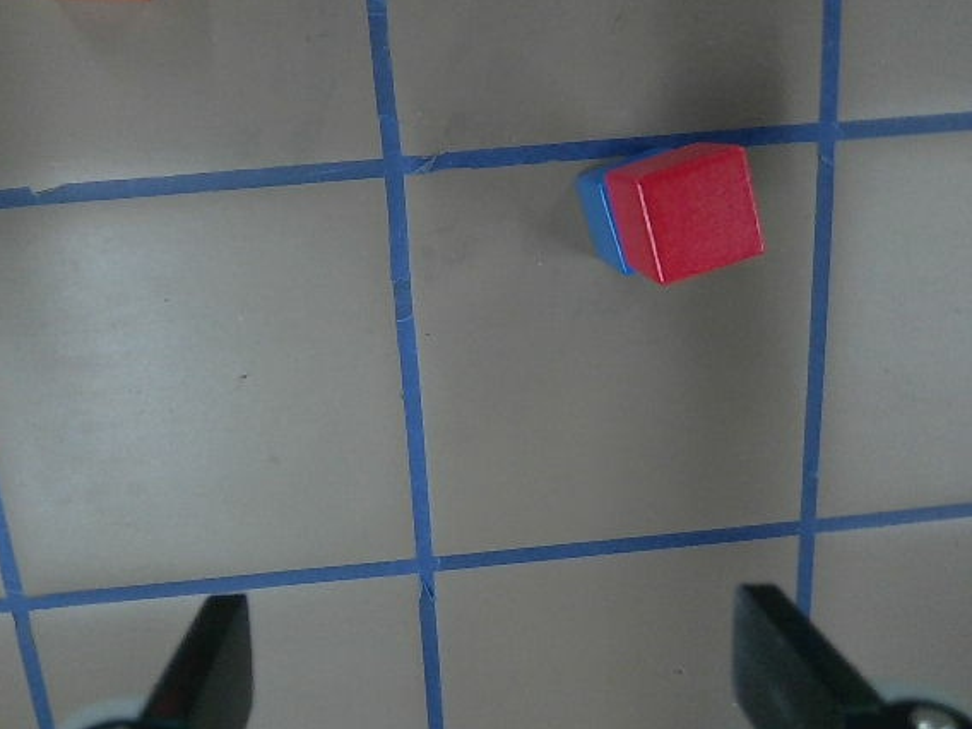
(1) State whether the red block seen at x=685, y=201 appears left or right of the gripper. Format: JSON
Solution: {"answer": "right"}
(2) Where along the depth axis is the red block seen at x=685, y=201, counting from the camera? Use millimeters. No need to be exact. Format: JSON
Solution: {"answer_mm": 341}
(3) The red block seen at x=685, y=201 - up or down from the gripper axis in the wrist image? Format: JSON
Solution: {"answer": "up"}
